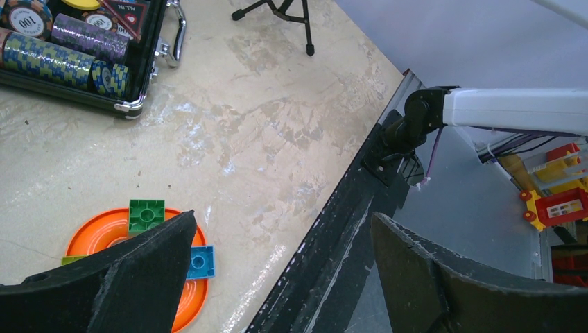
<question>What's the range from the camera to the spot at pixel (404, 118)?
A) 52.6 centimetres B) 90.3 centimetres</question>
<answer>A</answer>
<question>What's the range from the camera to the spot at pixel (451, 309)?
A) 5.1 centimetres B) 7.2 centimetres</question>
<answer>B</answer>
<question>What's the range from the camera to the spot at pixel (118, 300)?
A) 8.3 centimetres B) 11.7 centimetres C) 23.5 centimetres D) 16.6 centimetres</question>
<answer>A</answer>
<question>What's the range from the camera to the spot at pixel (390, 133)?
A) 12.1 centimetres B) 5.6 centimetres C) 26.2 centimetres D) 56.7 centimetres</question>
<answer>D</answer>
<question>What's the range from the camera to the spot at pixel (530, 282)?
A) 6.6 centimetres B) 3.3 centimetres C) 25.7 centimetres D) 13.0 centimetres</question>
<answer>A</answer>
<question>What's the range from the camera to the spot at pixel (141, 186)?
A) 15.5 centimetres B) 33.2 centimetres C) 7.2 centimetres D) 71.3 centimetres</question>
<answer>B</answer>
